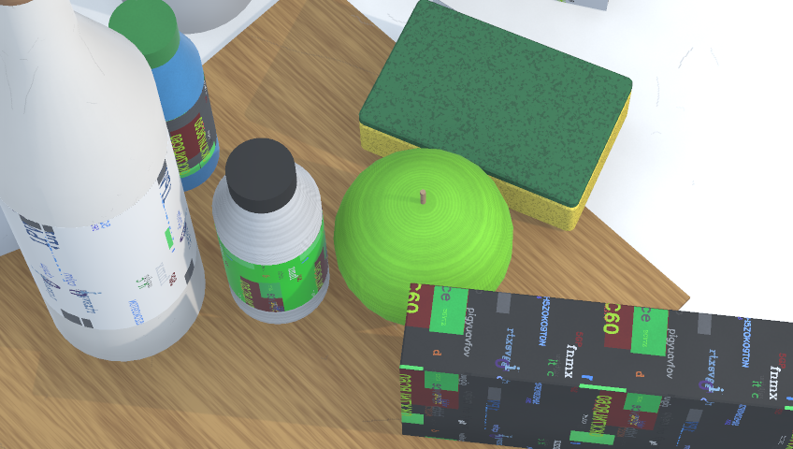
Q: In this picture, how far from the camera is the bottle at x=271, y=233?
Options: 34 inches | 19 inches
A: 34 inches
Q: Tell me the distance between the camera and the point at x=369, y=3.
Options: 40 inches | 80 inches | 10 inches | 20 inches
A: 40 inches
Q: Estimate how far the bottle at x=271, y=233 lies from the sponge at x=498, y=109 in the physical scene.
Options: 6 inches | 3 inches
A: 6 inches
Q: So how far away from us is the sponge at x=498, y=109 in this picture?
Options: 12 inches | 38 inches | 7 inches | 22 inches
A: 38 inches
